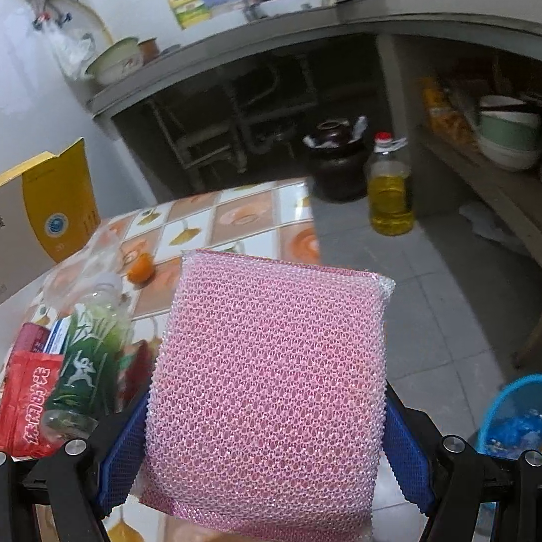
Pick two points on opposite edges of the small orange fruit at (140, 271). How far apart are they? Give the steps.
Physical size ~ 4.4 cm
Edge pixels: (132, 283), (152, 256)
Size in pixels = sqrt((152 - 132)**2 + (283 - 256)**2) = 34 px
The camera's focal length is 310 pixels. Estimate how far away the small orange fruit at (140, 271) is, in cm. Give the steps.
Depth = focal length * physical size / size in pixels = 310 * 4.4 / 34 = 40.1 cm
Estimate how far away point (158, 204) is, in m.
1.18
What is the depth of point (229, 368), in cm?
9.5
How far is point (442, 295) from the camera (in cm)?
76.0
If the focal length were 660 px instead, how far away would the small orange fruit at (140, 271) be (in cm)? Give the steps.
Depth = focal length * physical size / size in pixels = 660 * 4.4 / 34 = 85.4 cm
